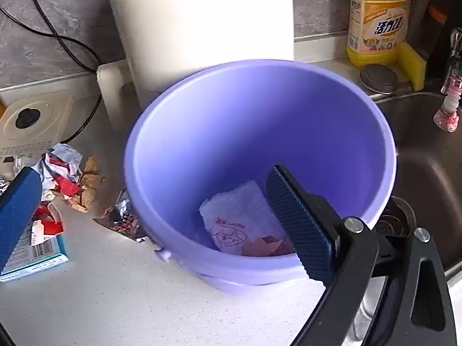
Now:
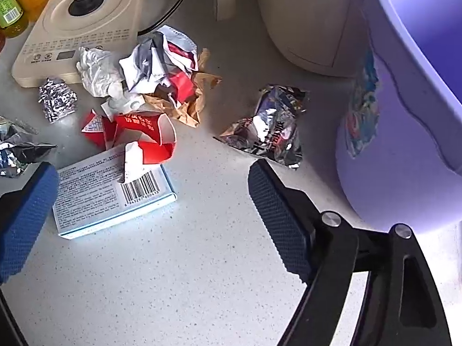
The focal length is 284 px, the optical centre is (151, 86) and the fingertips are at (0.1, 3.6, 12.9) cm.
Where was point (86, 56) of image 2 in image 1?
[17, 162]
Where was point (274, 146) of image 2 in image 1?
[130, 225]
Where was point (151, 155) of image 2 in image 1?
[49, 228]
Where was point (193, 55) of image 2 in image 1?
[70, 165]
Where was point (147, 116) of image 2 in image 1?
[42, 204]
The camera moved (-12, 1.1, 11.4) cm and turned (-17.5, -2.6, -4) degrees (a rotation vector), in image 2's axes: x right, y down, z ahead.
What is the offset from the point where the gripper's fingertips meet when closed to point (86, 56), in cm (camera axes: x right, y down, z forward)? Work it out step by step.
In image 1: (17, 162)
Lens distortion: too large to triangulate
Depth ≈ 29.5 cm
Right of the camera = (x - centre x) × depth / focal length = (86 - 151) × 29.5 / 284 = -6.8 cm
Down from the camera = (y - centre y) × depth / focal length = (56 - 86) × 29.5 / 284 = -3.1 cm
Offset = (right, down, depth) - fingertips = (-6.8, -3.1, 29.5) - (0.1, 3.6, 12.9) = (-6.9, -6.7, 16.6) cm
Would the fingertips close on that exact spot? no
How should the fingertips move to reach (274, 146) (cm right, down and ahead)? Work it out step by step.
In image 1: (130, 225)
Lens distortion: too large to triangulate
Depth ≈ 21.5 cm
Right of the camera ≈ 10.1 cm
Down from the camera ≈ 5.0 cm
Offset = (right, down, depth) - fingertips = (10.1, 5.0, 21.5) - (0.1, 3.6, 12.9) = (10.0, 1.4, 8.6) cm
Would the fingertips close on that exact spot? no
